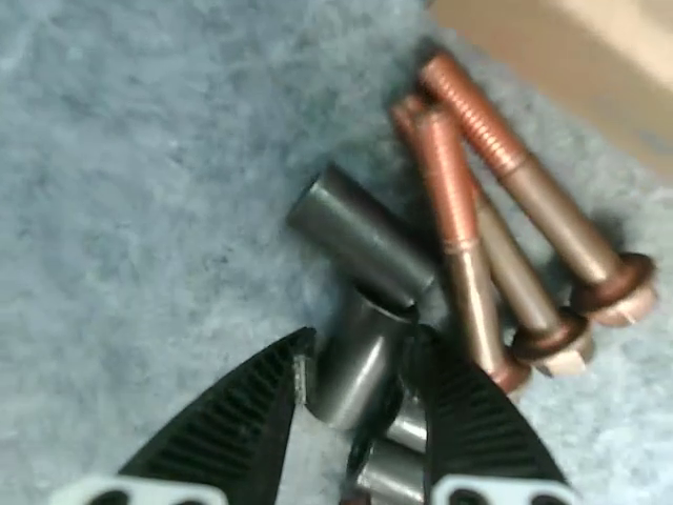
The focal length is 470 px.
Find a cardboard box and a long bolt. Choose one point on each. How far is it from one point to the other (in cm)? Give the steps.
Cardboard box: pixel (599, 55), depth ≈ 7.1 cm
Long bolt: pixel (445, 168), depth ≈ 9.9 cm
Offset across the image ≈ 2.1 cm
Depth offset = 9.9 - 7.1 = 2.8 cm
Distance = √(offset across the image² + depth offset²) = √(2.1² + 2.8²) = 3.5 cm
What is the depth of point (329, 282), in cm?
12.3
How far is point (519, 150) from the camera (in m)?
0.103
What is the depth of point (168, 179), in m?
0.116
